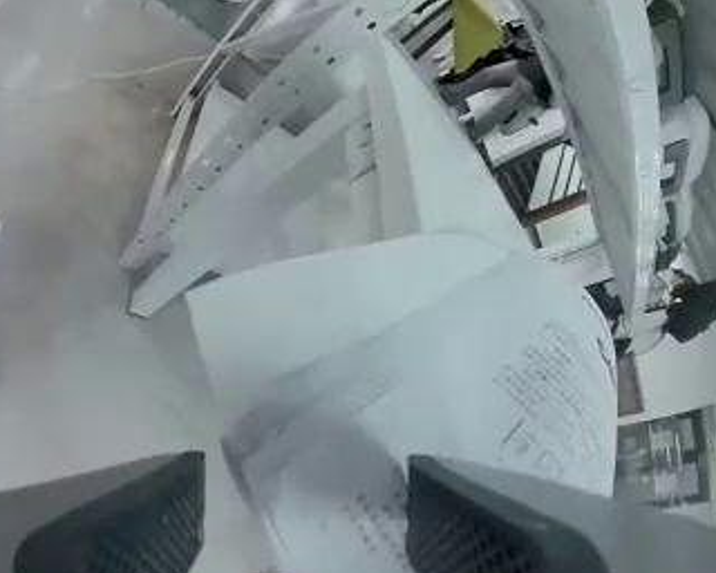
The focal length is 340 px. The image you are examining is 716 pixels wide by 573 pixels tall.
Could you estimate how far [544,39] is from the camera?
0.78 meters

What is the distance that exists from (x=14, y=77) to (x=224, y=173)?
0.78 meters

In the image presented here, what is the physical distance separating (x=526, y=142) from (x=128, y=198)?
12.437 ft

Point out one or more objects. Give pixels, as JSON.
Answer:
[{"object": "book", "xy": [475, 361]}]

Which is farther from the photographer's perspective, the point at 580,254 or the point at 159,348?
the point at 580,254

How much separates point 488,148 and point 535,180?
3.614 feet

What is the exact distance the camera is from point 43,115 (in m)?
0.59

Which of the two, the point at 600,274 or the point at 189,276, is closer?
the point at 189,276

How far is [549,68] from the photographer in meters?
0.86

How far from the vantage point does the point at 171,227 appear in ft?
1.93

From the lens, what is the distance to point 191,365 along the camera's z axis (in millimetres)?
770

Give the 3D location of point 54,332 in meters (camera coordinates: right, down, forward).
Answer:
(-0.640, 0.099, 0.545)

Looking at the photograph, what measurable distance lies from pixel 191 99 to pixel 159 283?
640mm

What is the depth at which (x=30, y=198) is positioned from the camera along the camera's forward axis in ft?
1.81

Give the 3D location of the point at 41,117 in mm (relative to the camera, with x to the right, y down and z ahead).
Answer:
(-794, -449, 589)

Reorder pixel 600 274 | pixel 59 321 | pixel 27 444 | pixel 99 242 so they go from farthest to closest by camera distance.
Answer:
1. pixel 600 274
2. pixel 99 242
3. pixel 59 321
4. pixel 27 444

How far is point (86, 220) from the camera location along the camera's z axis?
64.9cm

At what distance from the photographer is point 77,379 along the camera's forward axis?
55.8 cm
